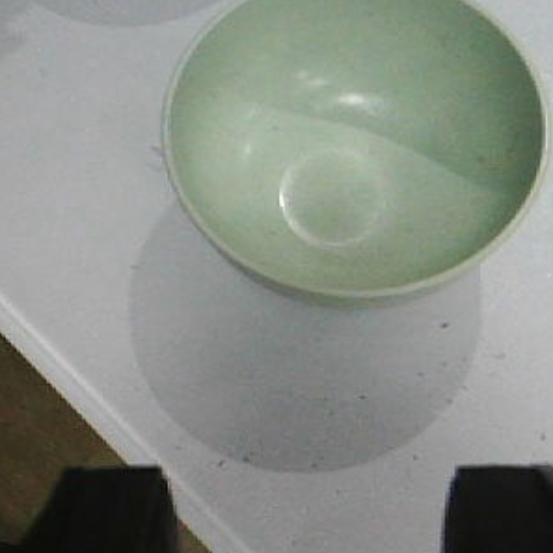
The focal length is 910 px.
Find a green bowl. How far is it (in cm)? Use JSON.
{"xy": [354, 138], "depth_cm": 36.5}
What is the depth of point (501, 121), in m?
0.33
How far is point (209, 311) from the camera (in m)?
0.35
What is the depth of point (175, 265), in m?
0.36
